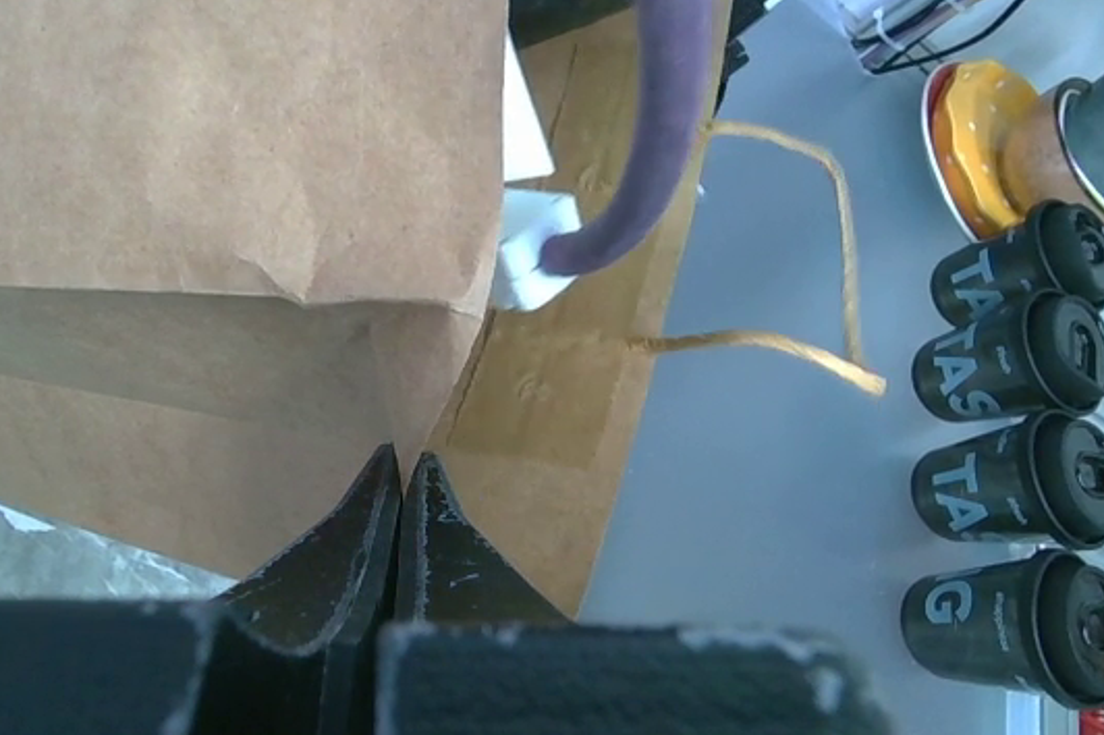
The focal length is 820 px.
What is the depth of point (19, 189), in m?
0.13
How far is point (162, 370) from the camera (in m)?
0.15
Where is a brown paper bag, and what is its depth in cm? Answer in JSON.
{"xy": [144, 140], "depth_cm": 12.5}
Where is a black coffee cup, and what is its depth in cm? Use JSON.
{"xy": [1034, 356], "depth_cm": 53.3}
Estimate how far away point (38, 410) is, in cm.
17.9
